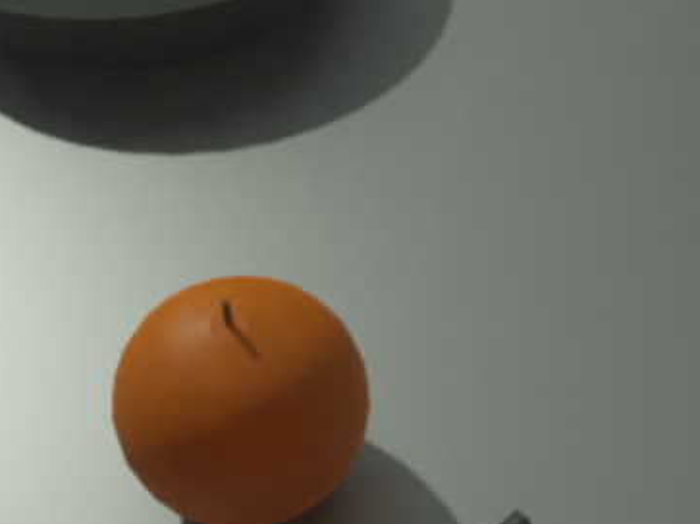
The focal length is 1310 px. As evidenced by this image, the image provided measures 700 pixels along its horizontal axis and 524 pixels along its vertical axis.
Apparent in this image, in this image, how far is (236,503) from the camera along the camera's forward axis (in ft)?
1.287

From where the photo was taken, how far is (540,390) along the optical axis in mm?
467

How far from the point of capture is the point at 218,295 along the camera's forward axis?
1.331ft

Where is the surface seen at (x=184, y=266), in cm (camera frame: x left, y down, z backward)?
(6.5, 0.2, -51.7)

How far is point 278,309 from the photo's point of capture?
0.401m

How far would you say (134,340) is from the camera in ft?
1.343

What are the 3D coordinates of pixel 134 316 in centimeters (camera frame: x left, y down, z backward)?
(8.1, 2.1, -50.0)

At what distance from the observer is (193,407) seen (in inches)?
15.11

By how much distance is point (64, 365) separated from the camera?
1.592ft

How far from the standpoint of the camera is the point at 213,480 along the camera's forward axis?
387 mm

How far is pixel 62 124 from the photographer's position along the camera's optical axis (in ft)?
1.902
